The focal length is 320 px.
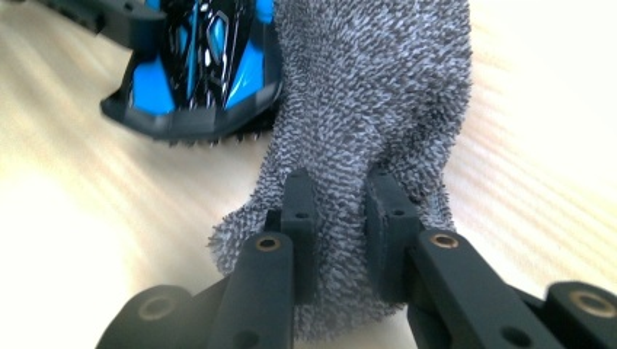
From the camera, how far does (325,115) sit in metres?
0.08

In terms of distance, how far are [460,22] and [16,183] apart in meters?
0.19

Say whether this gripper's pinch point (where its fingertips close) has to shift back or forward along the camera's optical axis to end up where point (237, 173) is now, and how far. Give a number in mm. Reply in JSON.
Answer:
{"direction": "forward", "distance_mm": 26}

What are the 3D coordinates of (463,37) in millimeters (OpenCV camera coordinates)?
(41, -36, 82)

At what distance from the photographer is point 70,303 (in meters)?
0.12

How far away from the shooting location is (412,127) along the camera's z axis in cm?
8.1

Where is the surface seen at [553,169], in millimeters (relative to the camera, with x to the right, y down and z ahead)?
(101, -2, 129)

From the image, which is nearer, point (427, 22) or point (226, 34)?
point (427, 22)

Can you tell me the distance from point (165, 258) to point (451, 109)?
11.7 centimetres

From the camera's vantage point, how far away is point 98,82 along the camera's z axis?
6.34 inches

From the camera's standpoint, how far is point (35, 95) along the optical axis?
161 mm

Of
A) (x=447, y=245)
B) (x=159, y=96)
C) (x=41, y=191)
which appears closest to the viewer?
(x=447, y=245)

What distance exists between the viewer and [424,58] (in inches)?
3.10

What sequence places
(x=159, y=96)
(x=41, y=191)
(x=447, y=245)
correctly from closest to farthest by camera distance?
(x=447, y=245) → (x=159, y=96) → (x=41, y=191)

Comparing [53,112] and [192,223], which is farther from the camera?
[53,112]

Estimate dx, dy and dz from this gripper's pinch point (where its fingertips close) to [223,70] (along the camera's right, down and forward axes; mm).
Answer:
(-42, -47, 11)

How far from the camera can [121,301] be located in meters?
0.12

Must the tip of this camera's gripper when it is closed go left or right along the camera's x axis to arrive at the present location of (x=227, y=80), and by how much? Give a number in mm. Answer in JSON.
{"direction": "left", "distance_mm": 40}

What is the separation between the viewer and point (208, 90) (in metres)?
0.12

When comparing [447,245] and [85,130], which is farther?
[85,130]

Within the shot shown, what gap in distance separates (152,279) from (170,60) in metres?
0.09

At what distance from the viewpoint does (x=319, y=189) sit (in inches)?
3.12

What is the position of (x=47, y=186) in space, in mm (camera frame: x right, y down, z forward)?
(-118, 6, 142)

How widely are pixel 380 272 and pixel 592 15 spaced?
7.04 inches

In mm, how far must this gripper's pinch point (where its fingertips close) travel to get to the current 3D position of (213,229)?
54

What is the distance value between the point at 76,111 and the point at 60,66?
0.03 metres
